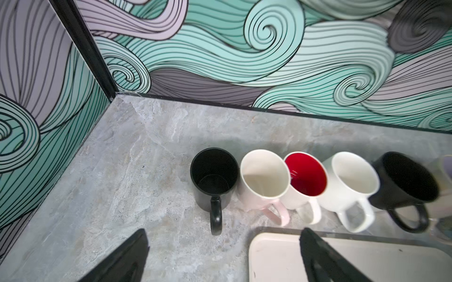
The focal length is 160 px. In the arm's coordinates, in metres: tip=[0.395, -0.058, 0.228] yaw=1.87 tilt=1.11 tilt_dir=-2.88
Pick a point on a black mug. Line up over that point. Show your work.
Black mug: pixel (214, 168)
Where the gripper would land: (212, 260)
Gap right in the image ≈ -0.001 m
Gap up in the image ≈ 0.146 m
Image right, in the arm's axes = (cos(yaw), sin(yaw)) = (cos(1.87), sin(1.87)) = (-0.295, 0.956)
Image up, in the arm's axes = (-sin(yaw), cos(yaw)) = (-0.956, -0.295)
Move = gap right * image right + gap up * image up = -0.001 * (-0.295, 0.956) + 0.146 * (-0.956, -0.295) = (-0.139, -0.044) m
Target = tip + move = (0.395, -0.058) + (-0.139, -0.044) = (0.256, -0.102) m
Distance to move = sqrt((-0.139)^2 + (-0.044)^2) = 0.146 m
Lined up to begin with (within 0.02 m)? 0.146 >= 0.02, so no
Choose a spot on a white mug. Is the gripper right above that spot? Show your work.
White mug: pixel (353, 180)
Where the gripper would land: (212, 260)
Gap right in the image ≈ 0.286 m
Gap up in the image ≈ 0.122 m
Image right, in the arm's axes = (cos(yaw), sin(yaw)) = (cos(1.87), sin(1.87)) = (-0.295, 0.956)
Image up, in the arm's axes = (-sin(yaw), cos(yaw)) = (-0.956, -0.295)
Move = gap right * image right + gap up * image up = 0.286 * (-0.295, 0.956) + 0.122 * (-0.956, -0.295) = (-0.201, 0.237) m
Target = tip + move = (0.395, -0.058) + (-0.201, 0.237) = (0.194, 0.179) m
Distance to move = sqrt((-0.201)^2 + 0.237^2) = 0.311 m
Lined up (within 0.02 m)? 0.311 >= 0.02, so no
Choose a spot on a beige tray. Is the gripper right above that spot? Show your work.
Beige tray: pixel (386, 261)
Where the gripper would land: (212, 260)
Gap right in the image ≈ 0.321 m
Gap up in the image ≈ -0.005 m
Image right, in the arm's axes = (cos(yaw), sin(yaw)) = (cos(1.87), sin(1.87)) = (-0.295, 0.956)
Image up, in the arm's axes = (-sin(yaw), cos(yaw)) = (-0.956, -0.295)
Move = gap right * image right + gap up * image up = 0.321 * (-0.295, 0.956) + (-0.005) * (-0.956, -0.295) = (-0.090, 0.308) m
Target = tip + move = (0.395, -0.058) + (-0.090, 0.308) = (0.305, 0.250) m
Distance to move = sqrt((-0.090)^2 + 0.308^2) = 0.321 m
Lined up (within 0.02 m)? 0.321 >= 0.02, so no
